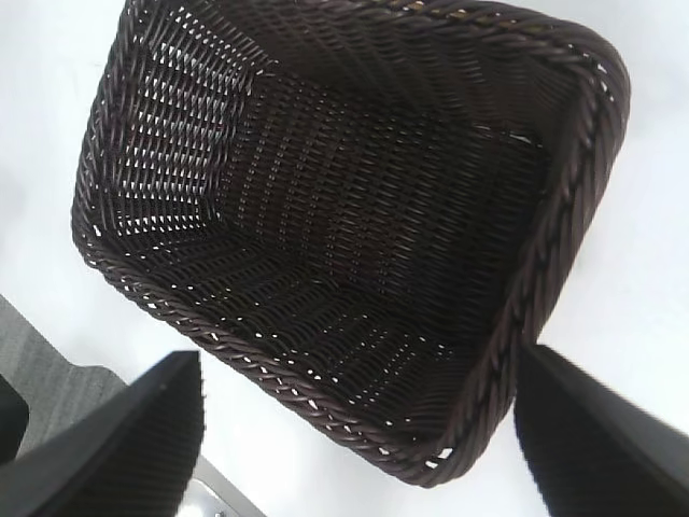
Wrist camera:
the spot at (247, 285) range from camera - 343 mm
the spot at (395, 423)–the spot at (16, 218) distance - 478 mm
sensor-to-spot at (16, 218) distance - 555 mm
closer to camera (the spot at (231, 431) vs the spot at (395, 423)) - The spot at (395, 423)
